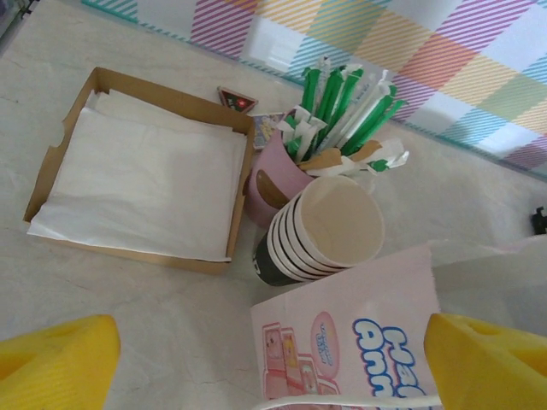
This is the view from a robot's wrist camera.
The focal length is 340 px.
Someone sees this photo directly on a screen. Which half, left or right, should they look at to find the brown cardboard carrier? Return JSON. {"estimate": "left"}
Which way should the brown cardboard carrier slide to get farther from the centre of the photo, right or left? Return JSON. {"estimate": "left"}
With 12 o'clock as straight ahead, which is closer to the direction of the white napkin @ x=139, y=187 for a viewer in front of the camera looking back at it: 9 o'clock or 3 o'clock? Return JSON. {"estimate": "3 o'clock"}
